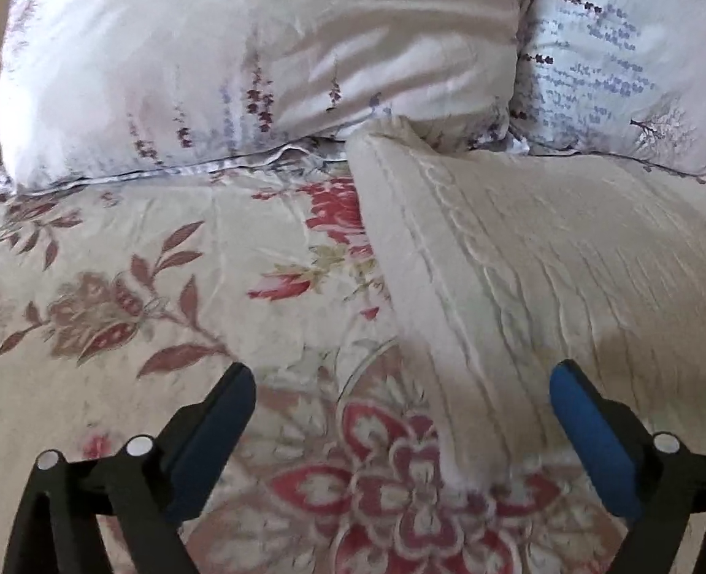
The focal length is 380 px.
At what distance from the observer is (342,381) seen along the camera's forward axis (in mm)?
169

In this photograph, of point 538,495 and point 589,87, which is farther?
point 589,87

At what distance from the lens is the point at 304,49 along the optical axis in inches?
9.03

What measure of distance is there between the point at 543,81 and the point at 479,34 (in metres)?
0.10

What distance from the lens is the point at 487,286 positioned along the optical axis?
0.437 ft

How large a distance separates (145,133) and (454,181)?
23.3 centimetres

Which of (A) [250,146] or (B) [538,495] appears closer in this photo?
(B) [538,495]

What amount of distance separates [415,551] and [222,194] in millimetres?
262

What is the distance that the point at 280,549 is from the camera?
0.12 m

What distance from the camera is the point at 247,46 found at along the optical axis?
0.22 m

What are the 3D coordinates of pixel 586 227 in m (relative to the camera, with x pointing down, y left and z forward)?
(-0.030, -0.120, 0.167)

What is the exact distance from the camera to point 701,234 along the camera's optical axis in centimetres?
17.8

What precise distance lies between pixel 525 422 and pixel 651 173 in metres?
0.45

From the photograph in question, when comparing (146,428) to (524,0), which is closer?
(146,428)

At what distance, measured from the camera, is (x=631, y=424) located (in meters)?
0.07

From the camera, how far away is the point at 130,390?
15.9cm

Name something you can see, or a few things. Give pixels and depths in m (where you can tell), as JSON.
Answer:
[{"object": "cream cable-knit garment", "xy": [535, 270]}, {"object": "floral bedspread", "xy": [148, 294], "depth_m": 0.204}]

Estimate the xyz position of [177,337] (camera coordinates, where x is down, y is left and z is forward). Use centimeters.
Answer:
(2.7, 9.3, 18.4)
